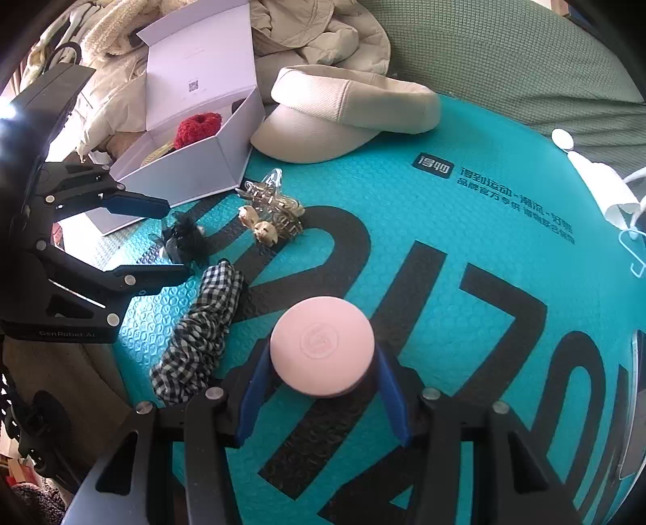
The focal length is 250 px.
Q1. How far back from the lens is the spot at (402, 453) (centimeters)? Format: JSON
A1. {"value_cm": 9.3}

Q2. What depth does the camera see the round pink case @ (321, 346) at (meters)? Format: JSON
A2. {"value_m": 0.110}

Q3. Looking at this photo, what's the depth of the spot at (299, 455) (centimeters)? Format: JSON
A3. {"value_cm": 9.9}

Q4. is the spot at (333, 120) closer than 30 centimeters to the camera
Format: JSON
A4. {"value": true}

